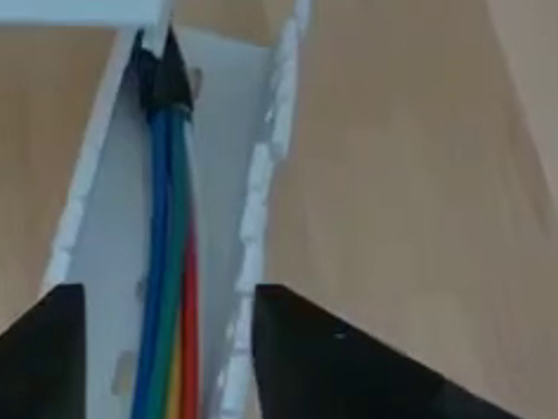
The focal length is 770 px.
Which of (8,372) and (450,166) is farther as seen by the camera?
(450,166)

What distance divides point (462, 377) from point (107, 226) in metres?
0.113

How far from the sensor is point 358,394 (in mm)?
77

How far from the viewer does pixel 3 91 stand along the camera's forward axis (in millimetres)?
235

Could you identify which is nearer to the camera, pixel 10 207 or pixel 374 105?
pixel 10 207

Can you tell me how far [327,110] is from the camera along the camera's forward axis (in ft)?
0.872

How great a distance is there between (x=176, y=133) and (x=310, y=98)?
0.057 meters

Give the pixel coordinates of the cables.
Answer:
[166, 342]

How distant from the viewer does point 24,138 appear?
23.1 centimetres

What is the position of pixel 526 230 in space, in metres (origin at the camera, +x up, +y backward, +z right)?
(-0.006, -0.268, 0.076)

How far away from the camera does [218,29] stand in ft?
0.875

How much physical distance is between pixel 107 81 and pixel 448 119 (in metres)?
0.118

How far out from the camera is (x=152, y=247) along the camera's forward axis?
0.724ft

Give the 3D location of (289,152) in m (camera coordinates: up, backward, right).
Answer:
(0.019, -0.254, 0.002)

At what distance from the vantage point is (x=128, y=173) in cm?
22.8

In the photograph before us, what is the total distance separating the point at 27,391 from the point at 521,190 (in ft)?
0.750

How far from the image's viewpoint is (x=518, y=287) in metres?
0.259
